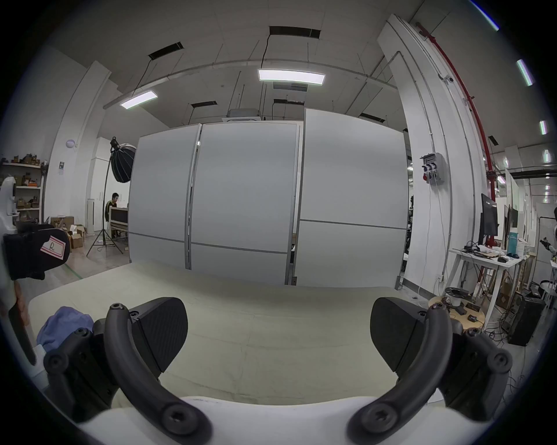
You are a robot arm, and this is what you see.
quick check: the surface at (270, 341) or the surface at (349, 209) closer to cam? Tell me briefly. The closer one is the surface at (270, 341).
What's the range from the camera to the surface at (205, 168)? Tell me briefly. I'd estimate 4.7 ft.
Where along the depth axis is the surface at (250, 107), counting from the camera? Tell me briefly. It's roughly 19.8 ft from the lens.
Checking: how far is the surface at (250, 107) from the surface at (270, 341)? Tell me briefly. It's about 25.8 ft.
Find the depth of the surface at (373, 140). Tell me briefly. Roughly 4.5 ft.
